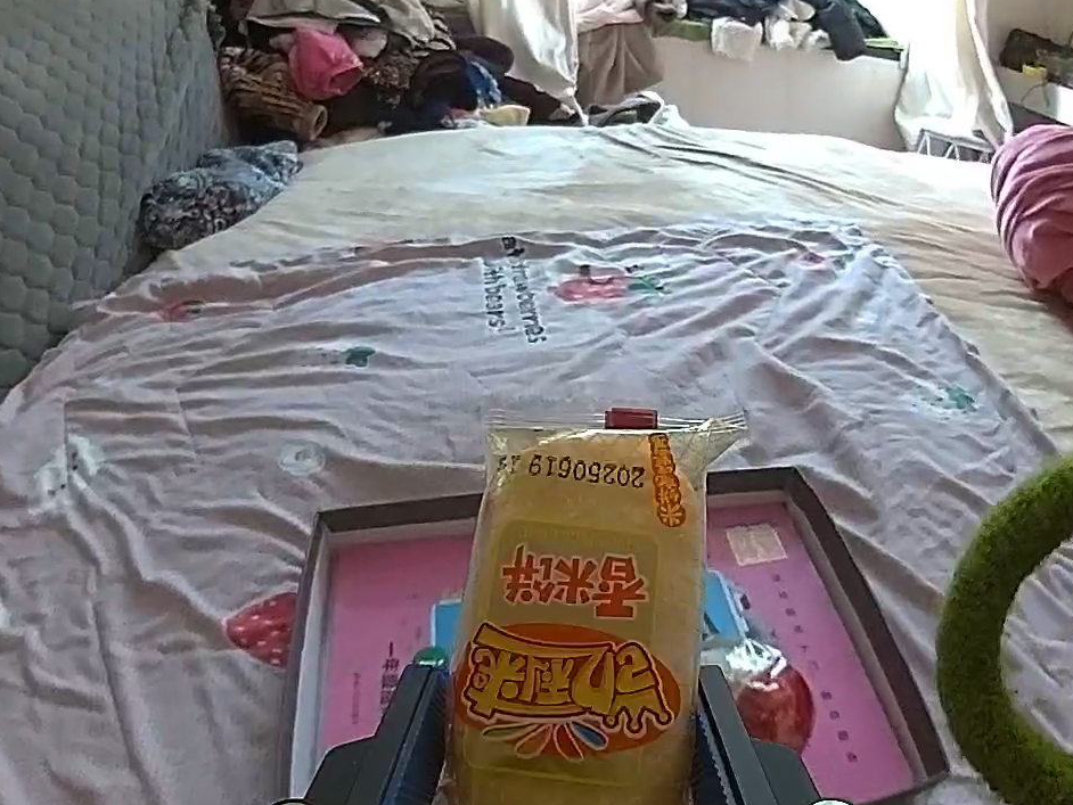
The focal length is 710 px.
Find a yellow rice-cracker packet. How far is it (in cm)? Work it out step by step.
Location: (576, 655)
Endpoints: (452, 660), (695, 674)
Apparent span = sqrt((695 - 452)^2 + (674 - 660)^2) = 243 px
Physical span: about 3.9 cm
Distance = focal length * physical span / apparent span = 710 * 3.9 / 243 = 11.4 cm
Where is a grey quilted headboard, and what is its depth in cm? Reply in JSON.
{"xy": [44, 74], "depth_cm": 66.4}
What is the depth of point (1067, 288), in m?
0.71
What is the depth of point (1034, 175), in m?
0.68
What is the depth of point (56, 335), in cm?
72.8
